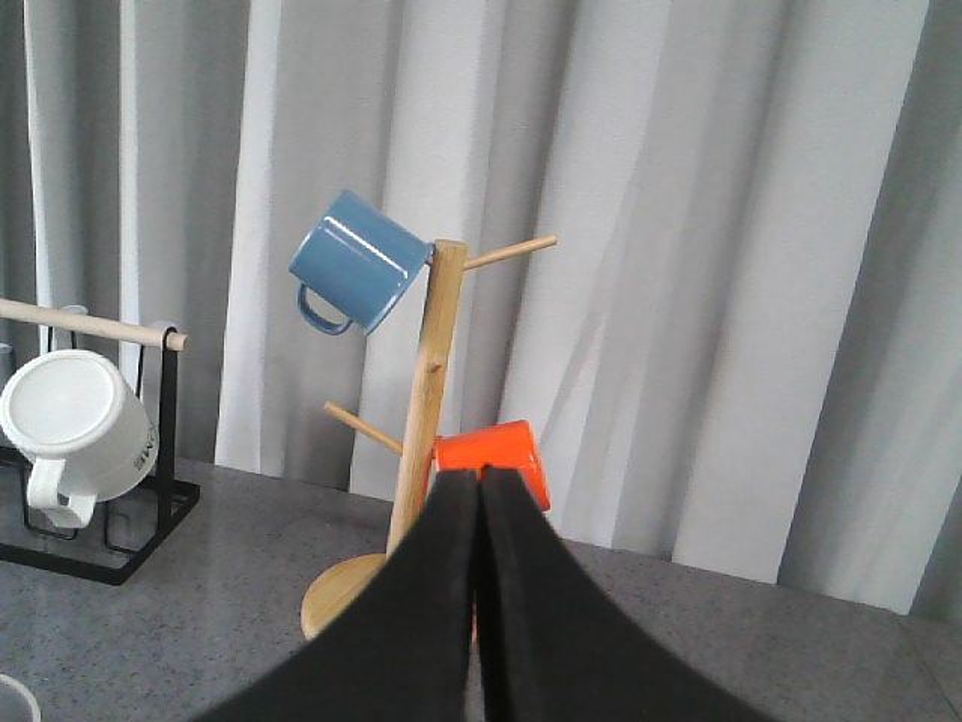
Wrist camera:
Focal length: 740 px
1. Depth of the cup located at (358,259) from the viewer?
About 17.5 in
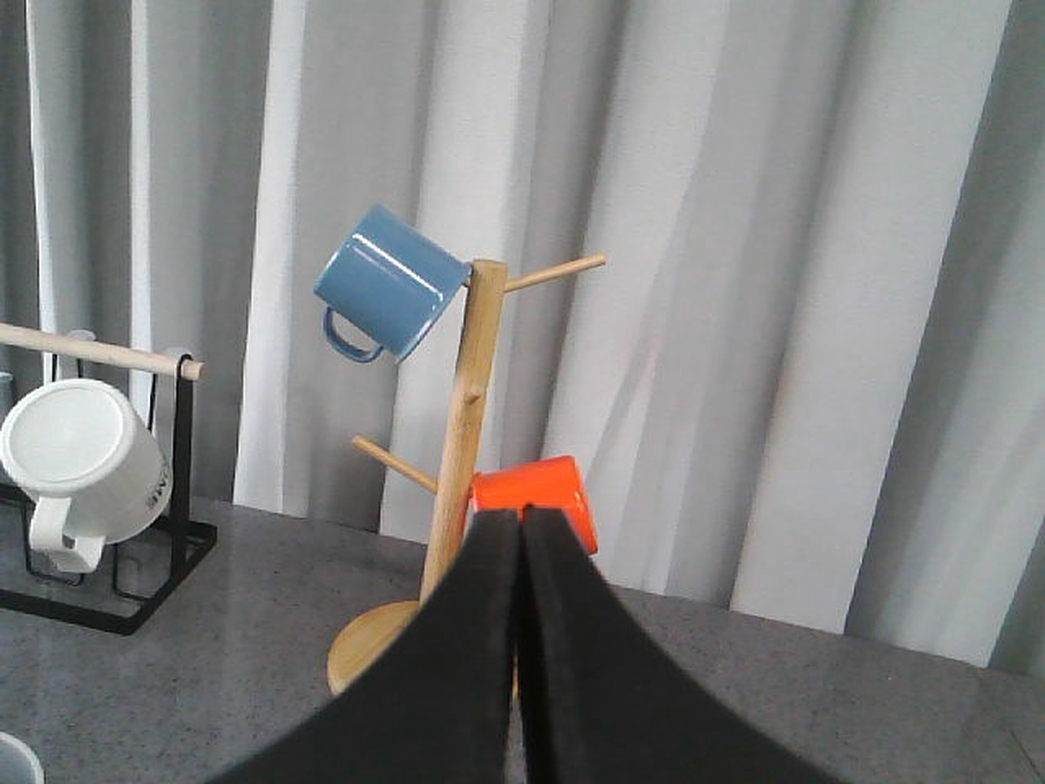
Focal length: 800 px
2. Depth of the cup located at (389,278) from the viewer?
About 17.5 in
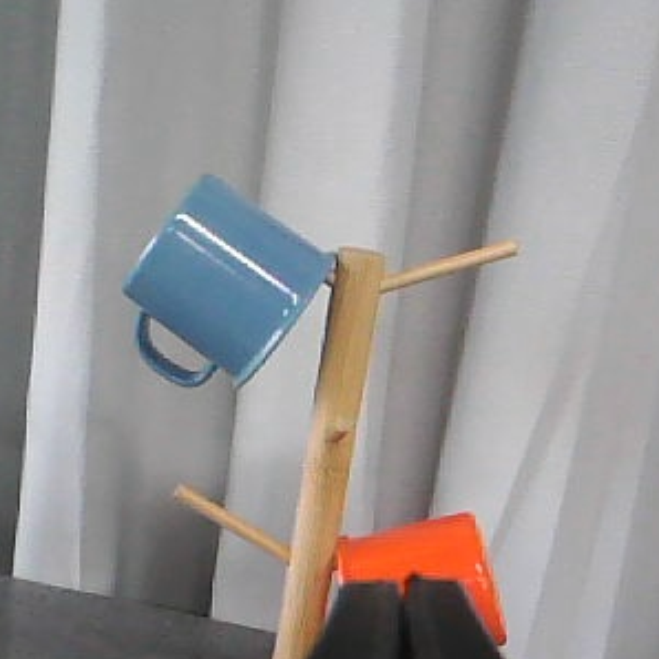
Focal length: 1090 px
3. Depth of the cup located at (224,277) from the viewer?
About 17.5 in
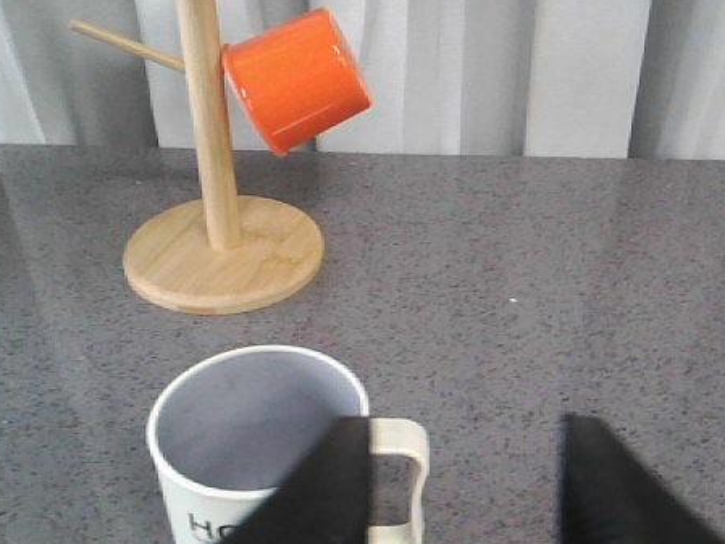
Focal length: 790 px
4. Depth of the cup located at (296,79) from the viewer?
About 18.5 in
